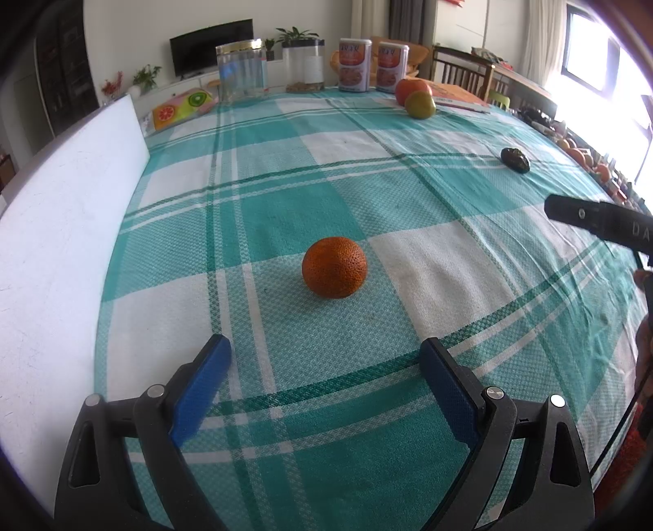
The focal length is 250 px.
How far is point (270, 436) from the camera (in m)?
0.090
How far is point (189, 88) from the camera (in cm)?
177.3
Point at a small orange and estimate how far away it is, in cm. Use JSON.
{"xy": [335, 267], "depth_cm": 11.5}
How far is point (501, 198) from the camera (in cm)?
19.8
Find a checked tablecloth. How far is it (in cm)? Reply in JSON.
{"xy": [429, 261], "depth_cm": 14.7}
